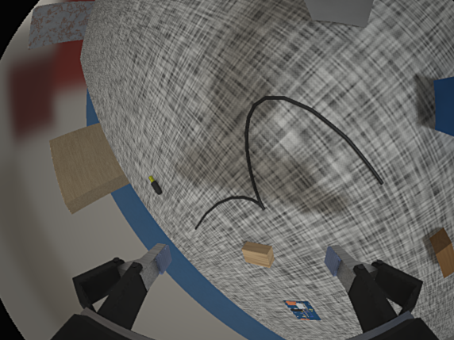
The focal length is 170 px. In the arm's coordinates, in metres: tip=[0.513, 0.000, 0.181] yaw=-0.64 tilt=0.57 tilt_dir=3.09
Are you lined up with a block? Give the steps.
Block: at (258, 254)
Where the gripper would land: (287, 198)
Offset right in the image ~ -0.021 m
Offset up in the image ~ -0.081 m
Image right, in the arm's axes = (cos(yaw), sin(yaw)) = (cos(-0.64), sin(-0.64)) = (0.802, -0.597)
Image up, in the arm's axes = (-sin(yaw), cos(yaw)) = (0.597, 0.802)
Move = offset right * image right + offset up * image up = -0.021 * (0.802, -0.597) + (-0.081) * (0.597, 0.802) = (-0.065, -0.052) m
New position = tip + move = (0.513, 0.000) + (-0.065, -0.052) = (0.448, -0.052) m
Distance to move = sqrt((-0.065)**2 + (-0.052)**2) = 0.083 m
Lined up (within 0.02 m)? 0.083 >= 0.02, so no
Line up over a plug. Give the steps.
Plug: at (155, 185)
Where the gripper would land: (287, 198)
Offset right in the image ~ -0.237 m
Offset up in the image ~ -0.044 m (measured parallel to the ground, though from here the point appears above the landing spot)
Image right, in the arm's axes = (cos(yaw), sin(yaw)) = (cos(-0.64), sin(-0.64)) = (0.802, -0.597)
Image up, in the arm's axes = (-sin(yaw), cos(yaw)) = (0.597, 0.802)
Move = offset right * image right + offset up * image up = -0.237 * (0.802, -0.597) + (-0.044) * (0.597, 0.802) = (-0.216, 0.106) m
New position = tip + move = (0.513, 0.000) + (-0.216, 0.106) = (0.297, 0.106) m
Distance to move = sqrt((-0.216)**2 + 0.106**2) = 0.241 m
Lined up already (within 0.02 m)? 0.241 >= 0.02, so no
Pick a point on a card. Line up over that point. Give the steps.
Card: at (302, 310)
Where the gripper would land: (287, 198)
Offset right in the image ~ 0.074 m
Offset up in the image ~ -0.234 m
Image right, in the arm's axes = (cos(yaw), sin(yaw)) = (cos(-0.64), sin(-0.64)) = (0.802, -0.597)
Image up, in the arm's axes = (-sin(yaw), cos(yaw)) = (0.597, 0.802)
Move = offset right * image right + offset up * image up = 0.074 * (0.802, -0.597) + (-0.234) * (0.597, 0.802) = (-0.080, -0.232) m
New position = tip + move = (0.513, 0.000) + (-0.080, -0.232) = (0.433, -0.232) m
Distance to move = sqrt((-0.080)**2 + (-0.232)**2) = 0.245 m
Lined up already (within 0.02 m)? 0.245 >= 0.02, so no
